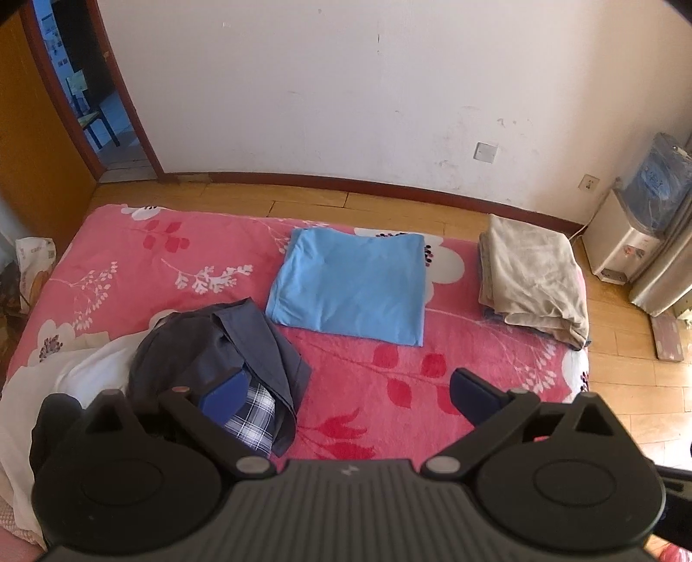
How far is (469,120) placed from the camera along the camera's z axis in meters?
1.05

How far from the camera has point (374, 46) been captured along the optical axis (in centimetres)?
88.6

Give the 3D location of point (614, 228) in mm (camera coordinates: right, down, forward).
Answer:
(1164, -296, 1035)

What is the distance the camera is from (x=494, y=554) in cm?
3.5

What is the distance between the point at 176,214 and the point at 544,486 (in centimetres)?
93.0

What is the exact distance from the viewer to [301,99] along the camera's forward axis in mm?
1126

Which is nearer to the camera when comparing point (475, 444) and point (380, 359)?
point (475, 444)

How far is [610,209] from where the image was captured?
106.0 cm

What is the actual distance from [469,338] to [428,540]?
1.874ft

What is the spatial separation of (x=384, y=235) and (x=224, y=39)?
3.523 feet

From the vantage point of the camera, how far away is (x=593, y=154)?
0.96 metres

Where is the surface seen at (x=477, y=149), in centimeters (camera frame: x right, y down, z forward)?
(52.6, -59.8, 115.0)

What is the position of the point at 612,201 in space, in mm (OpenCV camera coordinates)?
(1176, -420, 1036)

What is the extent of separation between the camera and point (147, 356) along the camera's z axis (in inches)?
18.41

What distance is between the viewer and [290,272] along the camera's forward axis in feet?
2.04

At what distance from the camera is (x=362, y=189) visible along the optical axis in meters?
1.46

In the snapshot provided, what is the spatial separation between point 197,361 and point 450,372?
419 millimetres

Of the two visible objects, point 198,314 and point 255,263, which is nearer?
point 198,314

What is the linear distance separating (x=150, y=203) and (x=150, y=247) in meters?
1.11

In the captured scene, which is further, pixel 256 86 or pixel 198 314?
pixel 256 86

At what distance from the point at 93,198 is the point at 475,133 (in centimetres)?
235.8

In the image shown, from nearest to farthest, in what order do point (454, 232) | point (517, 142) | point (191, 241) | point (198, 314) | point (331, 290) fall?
point (198, 314) → point (331, 290) → point (191, 241) → point (517, 142) → point (454, 232)

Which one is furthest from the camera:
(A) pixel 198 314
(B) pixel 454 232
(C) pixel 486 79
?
(B) pixel 454 232
